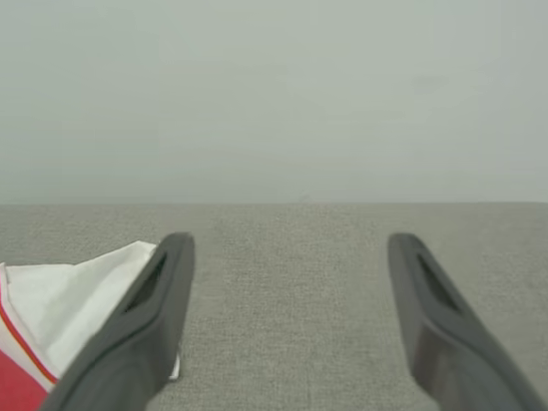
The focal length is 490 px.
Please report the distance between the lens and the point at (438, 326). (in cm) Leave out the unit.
8
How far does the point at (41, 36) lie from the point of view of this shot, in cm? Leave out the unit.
59
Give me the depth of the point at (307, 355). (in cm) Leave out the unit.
29
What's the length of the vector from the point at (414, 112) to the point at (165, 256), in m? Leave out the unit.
0.56
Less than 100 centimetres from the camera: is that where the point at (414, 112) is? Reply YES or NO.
YES
